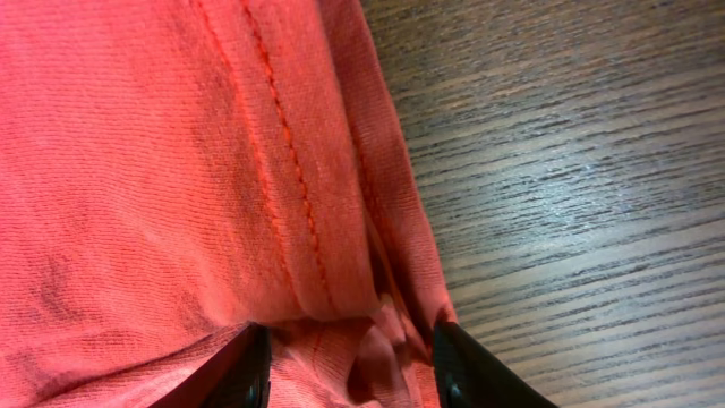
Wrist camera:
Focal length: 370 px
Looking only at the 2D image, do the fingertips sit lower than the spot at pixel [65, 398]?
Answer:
No.
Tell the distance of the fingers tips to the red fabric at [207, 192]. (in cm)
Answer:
Roughly 5 centimeters.
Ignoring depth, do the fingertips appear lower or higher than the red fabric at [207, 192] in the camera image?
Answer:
Lower.
